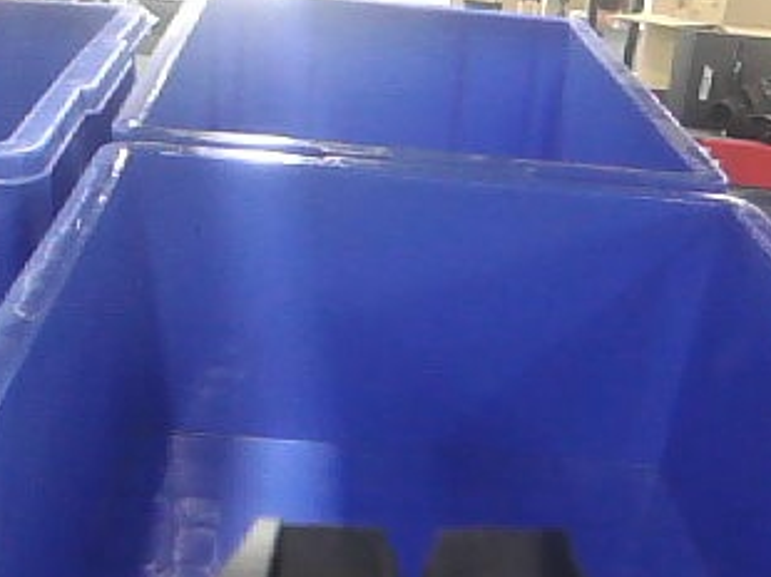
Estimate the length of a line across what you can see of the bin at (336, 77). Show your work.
True size ≈ 33.8 cm
Endpoints: (152, 61), (660, 105)
Size in the image = √((660 - 152)² + (105 - 61)²) = 510 px
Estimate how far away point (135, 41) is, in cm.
78.9
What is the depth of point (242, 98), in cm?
106.0
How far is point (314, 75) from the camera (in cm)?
106.9
